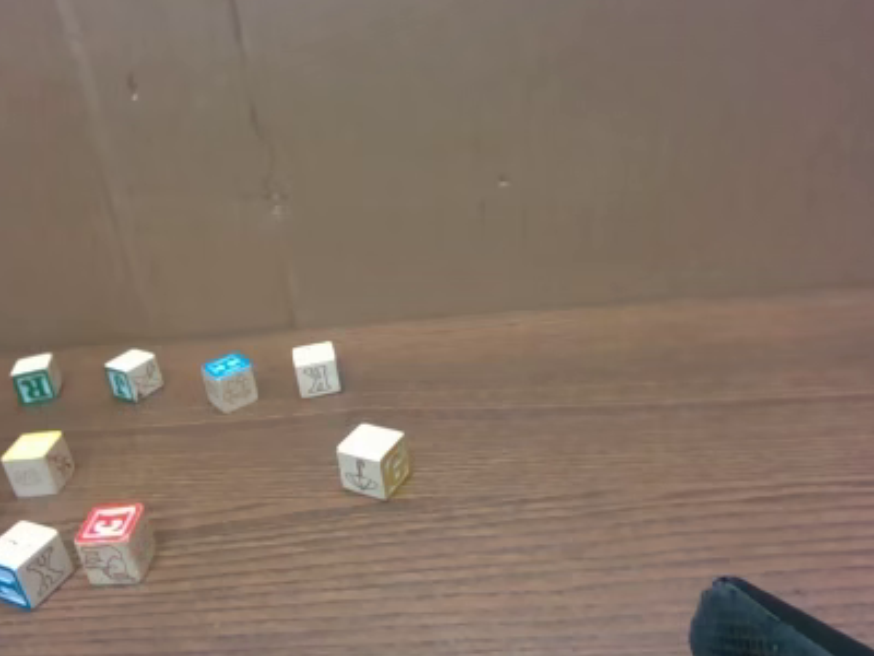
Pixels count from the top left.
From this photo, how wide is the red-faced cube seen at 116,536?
about 0.039 metres
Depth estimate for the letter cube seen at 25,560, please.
about 0.360 metres
